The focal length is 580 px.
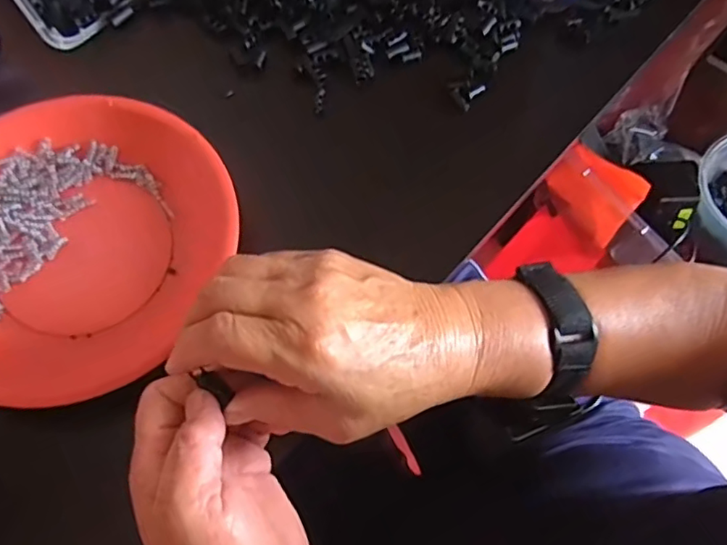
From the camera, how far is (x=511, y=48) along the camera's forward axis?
429mm

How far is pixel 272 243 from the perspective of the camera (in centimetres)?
46.5

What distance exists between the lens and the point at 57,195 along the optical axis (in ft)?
1.243

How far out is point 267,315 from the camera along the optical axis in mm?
244

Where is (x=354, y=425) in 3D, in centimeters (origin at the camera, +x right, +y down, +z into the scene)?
(-0.4, 6.9, 25.8)

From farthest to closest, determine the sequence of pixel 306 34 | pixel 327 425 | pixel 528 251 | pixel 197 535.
pixel 528 251
pixel 306 34
pixel 327 425
pixel 197 535

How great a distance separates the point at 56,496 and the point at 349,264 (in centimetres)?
34.4

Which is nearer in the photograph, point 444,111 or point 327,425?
point 327,425

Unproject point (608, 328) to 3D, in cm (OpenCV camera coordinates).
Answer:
(12.8, 2.9, 29.7)

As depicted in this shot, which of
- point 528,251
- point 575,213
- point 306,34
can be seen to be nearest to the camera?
point 306,34

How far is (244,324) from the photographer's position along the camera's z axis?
24.2 cm

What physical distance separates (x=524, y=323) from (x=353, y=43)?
0.827 feet

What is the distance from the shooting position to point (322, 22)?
0.429 m

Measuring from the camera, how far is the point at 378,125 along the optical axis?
1.452 ft

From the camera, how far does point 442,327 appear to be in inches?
10.59

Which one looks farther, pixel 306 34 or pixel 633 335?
pixel 306 34

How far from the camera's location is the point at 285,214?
461mm

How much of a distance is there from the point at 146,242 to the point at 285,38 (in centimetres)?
18.3

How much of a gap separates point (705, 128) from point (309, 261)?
2.100 ft

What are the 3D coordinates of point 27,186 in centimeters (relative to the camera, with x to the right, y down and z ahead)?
(-21.6, -5.5, 38.0)

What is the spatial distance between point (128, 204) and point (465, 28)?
27.0 centimetres

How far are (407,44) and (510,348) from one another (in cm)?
25.4

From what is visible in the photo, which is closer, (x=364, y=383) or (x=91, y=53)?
(x=364, y=383)
